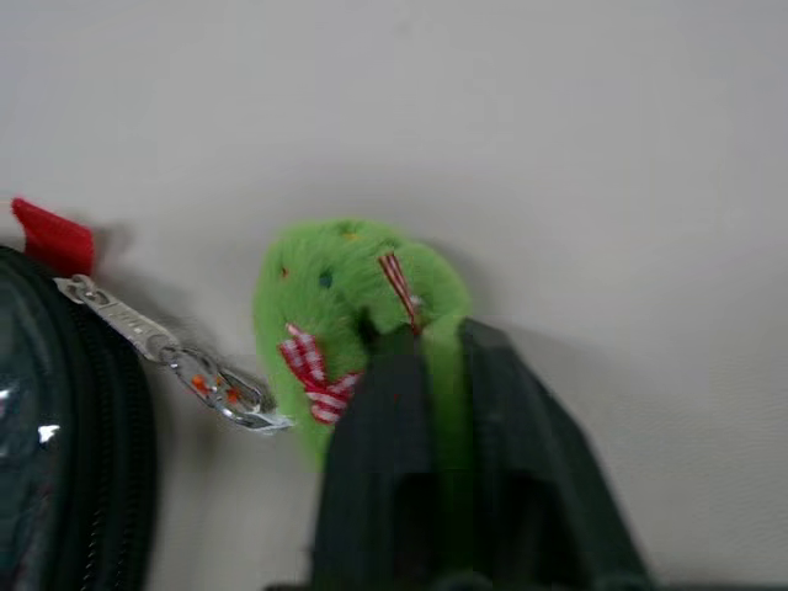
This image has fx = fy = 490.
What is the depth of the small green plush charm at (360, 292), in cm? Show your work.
Actual span: about 4.1 cm
Endpoints: (268, 375), (416, 243)
Span in pixels = sqrt((416 - 268)^2 + (375 - 243)^2) = 198 px
Depth = focal length * actual span / span in pixels = 490 * 4.1 / 198 = 10.1 cm
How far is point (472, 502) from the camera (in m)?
0.07
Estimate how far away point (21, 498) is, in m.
0.09
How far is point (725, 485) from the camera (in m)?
0.09
